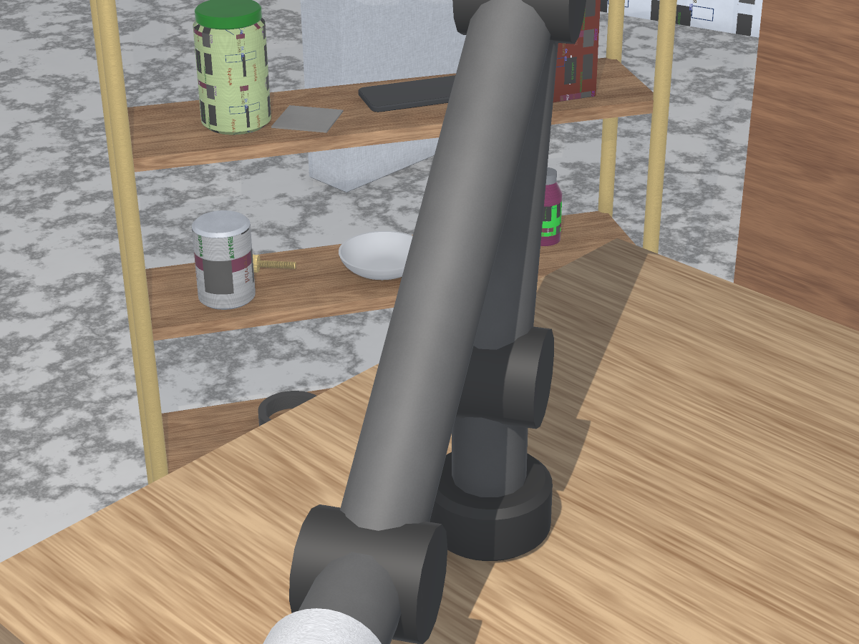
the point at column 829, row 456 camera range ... 0.917m.
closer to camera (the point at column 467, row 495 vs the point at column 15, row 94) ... The point at column 467, row 495.
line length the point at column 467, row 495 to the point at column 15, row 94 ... 3.397m.
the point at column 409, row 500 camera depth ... 0.675m.
